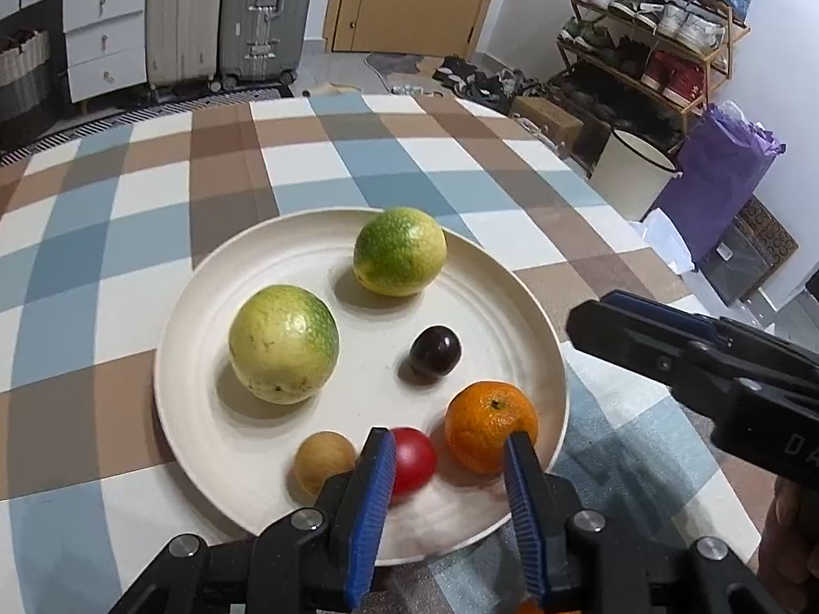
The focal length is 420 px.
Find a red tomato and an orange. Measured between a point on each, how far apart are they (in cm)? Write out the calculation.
Red tomato: at (415, 454), depth ≈ 15.5 cm
Orange: at (487, 411), depth ≈ 16.7 cm
Gap in the image plane ≈ 3.2 cm
Depth gap = 16.7 - 15.5 = 1.2 cm
Distance = √(gap in the image plane² + depth gap²) = √(3.2² + 1.2²) = 3.4 cm
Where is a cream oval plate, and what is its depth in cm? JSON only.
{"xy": [235, 442], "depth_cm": 16.0}
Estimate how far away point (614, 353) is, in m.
0.14
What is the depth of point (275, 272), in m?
0.22
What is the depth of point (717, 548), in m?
0.06
